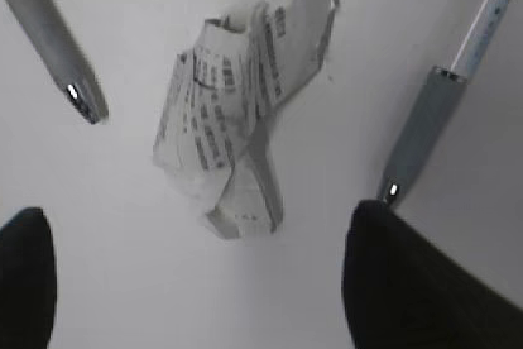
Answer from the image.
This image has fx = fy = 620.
Question: I'm teleoperating. How do I nudge the gripper in its own frame to get to the paper at <234, 79>? Use a full sentence.
Answer: Using the gripper's own axes, the move from the fingertips to the paper at <234, 79> is 0.4 inches to the right, 0.5 inches up and 2.5 inches forward.

